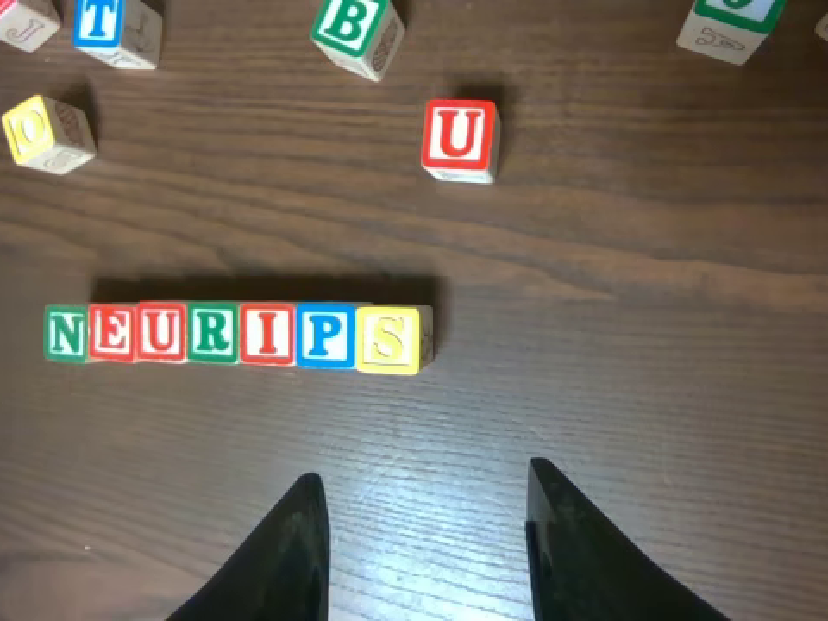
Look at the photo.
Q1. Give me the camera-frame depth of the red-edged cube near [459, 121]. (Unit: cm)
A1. Approximately 24.3 centimeters.

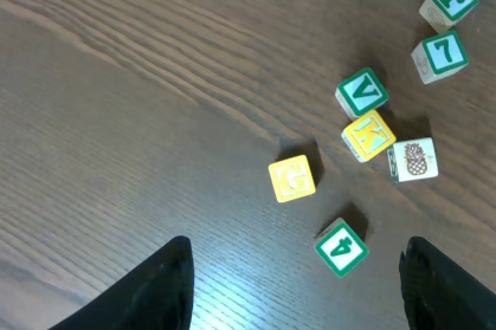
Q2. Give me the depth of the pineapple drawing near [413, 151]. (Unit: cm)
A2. Approximately 29.1 centimeters.

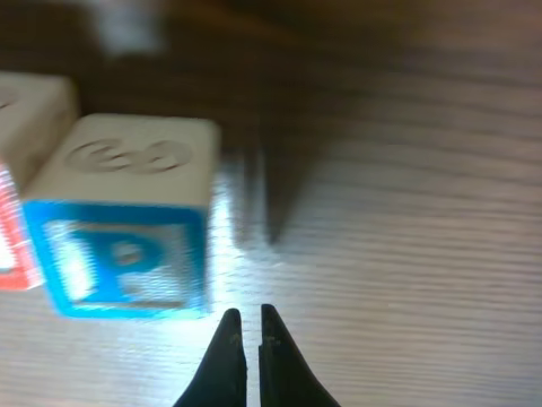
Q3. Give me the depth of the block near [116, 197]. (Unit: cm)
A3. Approximately 5.8 centimeters.

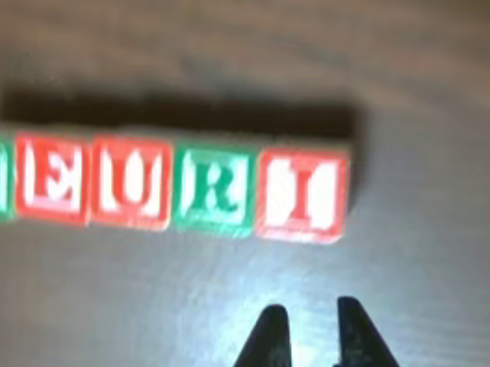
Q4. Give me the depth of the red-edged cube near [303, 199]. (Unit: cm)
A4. Approximately 20.4 centimeters.

